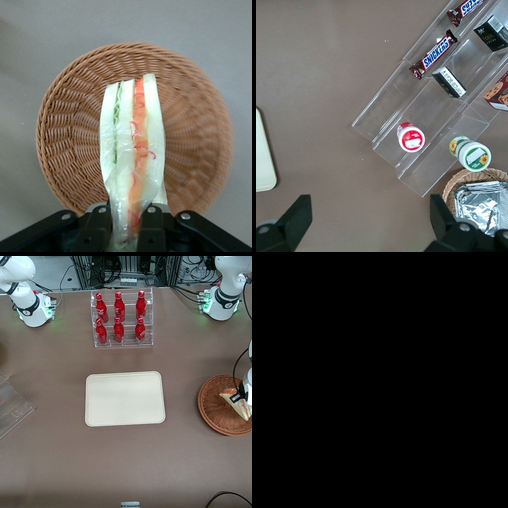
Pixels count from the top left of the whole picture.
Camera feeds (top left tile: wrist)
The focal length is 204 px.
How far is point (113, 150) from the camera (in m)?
0.154
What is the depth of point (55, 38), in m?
0.341
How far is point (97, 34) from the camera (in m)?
0.333
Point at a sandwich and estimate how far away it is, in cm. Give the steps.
Position in the image: (132, 158)
Endpoints: (100, 163), (164, 162)
Size in pixels = sqrt((164 - 100)**2 + (163 - 162)**2) = 64 px
True size ~ 4.8 cm
Distance = focal length * true size / size in pixels = 204 * 4.8 / 64 = 15.3 cm
